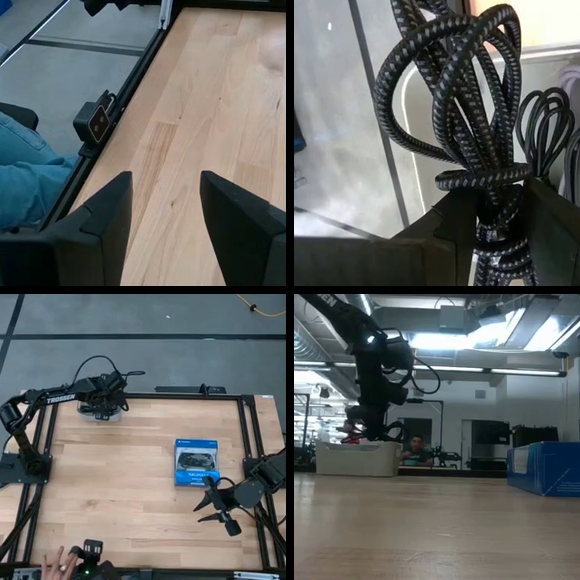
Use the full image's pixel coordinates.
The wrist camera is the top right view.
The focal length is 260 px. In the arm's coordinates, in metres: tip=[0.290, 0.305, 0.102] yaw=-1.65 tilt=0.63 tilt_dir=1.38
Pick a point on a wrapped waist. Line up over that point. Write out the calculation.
Wrapped waist: pixel (486, 182)
Going straight down, the gripper lands at: (551, 152)
Offset right in the picture ≈ 0.006 m (measured parallel to the ground, though from here the point appears left of the landing spot)
Offset up in the picture ≈ 0.012 m (measured parallel to the ground, though from here the point appears below the landing spot)
Picture right, in the arm's axes = (cos(yaw), sin(yaw)) = (cos(-1.65), sin(-1.65)) = (-0.079, -0.997)
Picture up, in the arm's axes = (-sin(yaw), cos(yaw)) = (0.997, -0.079)
Move = offset right * picture right + offset up * picture up = 0.006 * (-0.079, -0.997) + 0.012 * (0.997, -0.079) = (0.011, -0.007) m
Target = tip + move = (0.290, 0.305) + (0.011, -0.007) = (0.301, 0.298) m
Distance to move = sqrt(0.011^2 + (-0.007)^2) = 0.013 m
Lined up already (within 0.02 m)? 0.013 < 0.02, so yes
